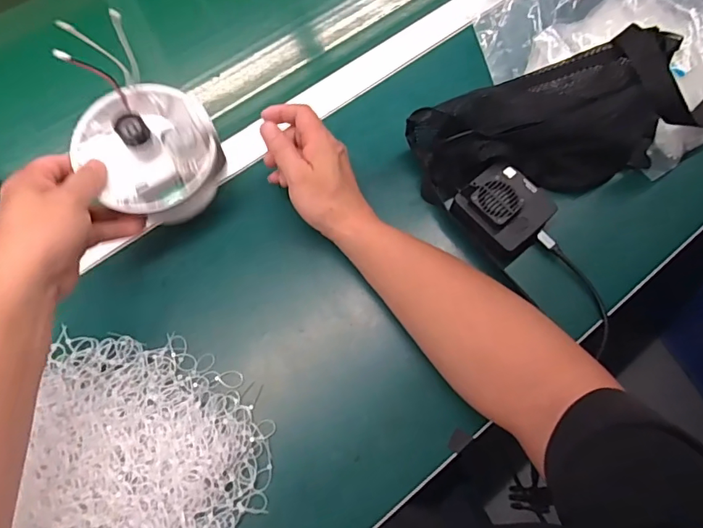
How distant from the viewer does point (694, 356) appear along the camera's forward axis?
1.024m

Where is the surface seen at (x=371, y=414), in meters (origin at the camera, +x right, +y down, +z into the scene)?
(0.018, 0.132, 0.443)

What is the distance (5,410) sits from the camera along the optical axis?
33.1 centimetres

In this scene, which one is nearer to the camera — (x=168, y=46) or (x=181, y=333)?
(x=181, y=333)

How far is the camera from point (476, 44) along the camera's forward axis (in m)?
0.543

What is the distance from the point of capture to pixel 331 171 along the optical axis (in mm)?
423

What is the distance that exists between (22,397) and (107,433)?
0.285 feet

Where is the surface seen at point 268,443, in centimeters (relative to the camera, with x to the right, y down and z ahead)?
(-7.1, 15.4, 43.5)

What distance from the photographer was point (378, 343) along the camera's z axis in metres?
0.458

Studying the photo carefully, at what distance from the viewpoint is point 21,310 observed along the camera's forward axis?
0.336 meters

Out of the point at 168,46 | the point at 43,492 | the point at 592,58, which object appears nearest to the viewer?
the point at 43,492

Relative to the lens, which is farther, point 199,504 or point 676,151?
point 676,151

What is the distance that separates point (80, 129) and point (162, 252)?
141 mm

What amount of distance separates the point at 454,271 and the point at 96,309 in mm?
337

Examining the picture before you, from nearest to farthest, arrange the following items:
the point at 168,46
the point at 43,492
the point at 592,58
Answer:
the point at 43,492 < the point at 592,58 < the point at 168,46

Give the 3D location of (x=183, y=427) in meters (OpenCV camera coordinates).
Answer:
(-0.141, 0.136, 0.424)

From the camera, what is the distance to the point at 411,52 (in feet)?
1.784

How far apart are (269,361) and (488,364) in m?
0.196

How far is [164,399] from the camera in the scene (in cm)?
43.4

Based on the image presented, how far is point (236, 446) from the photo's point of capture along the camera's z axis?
0.427 meters

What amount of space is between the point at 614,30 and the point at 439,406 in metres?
0.418

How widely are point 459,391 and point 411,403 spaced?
0.051m
